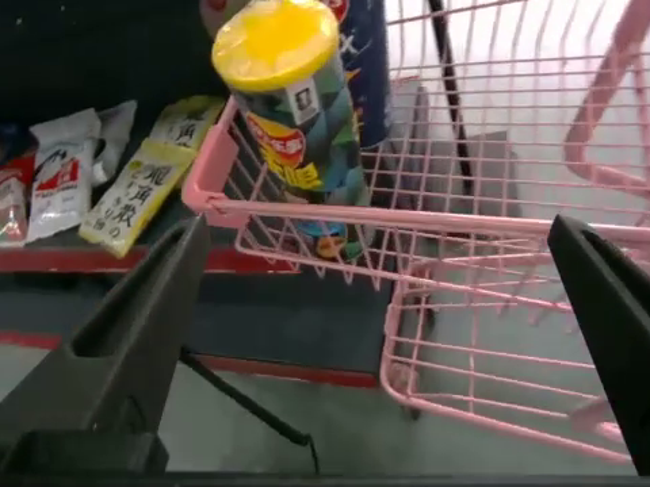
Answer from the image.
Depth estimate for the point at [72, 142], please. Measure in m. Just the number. 0.773
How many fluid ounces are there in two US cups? Two US cups hold 16 US fluid ounces.
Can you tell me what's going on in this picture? A gripper's two dark fingers frame a pink wire basket holding tall canisters, next to a dark surface with red edging where several small snack packets lie.
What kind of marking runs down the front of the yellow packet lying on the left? Large dark vertical characters
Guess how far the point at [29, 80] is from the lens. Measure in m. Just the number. 0.843
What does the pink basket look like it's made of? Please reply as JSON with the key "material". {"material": "coated metal wire"}
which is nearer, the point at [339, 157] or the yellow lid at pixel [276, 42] yellow lid at pixel [276, 42]
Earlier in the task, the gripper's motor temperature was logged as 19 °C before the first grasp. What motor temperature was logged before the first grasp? The motor temperature was logged as 19 °C.
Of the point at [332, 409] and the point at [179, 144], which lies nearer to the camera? point at [179, 144]
